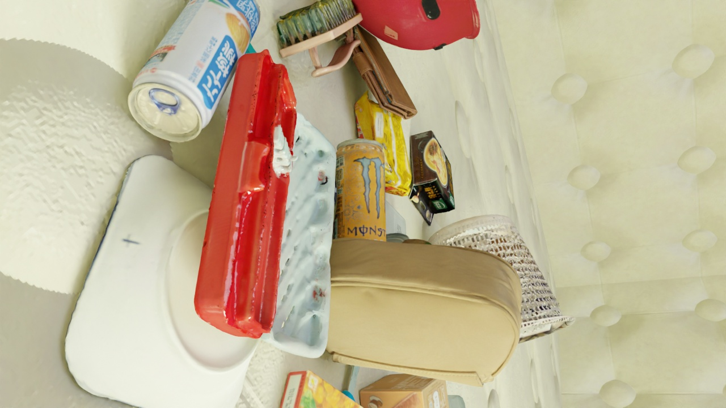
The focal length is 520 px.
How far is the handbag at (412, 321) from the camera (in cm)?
49.7
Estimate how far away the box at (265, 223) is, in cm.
39.6
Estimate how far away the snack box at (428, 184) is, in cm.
91.1
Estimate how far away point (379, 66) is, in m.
0.685
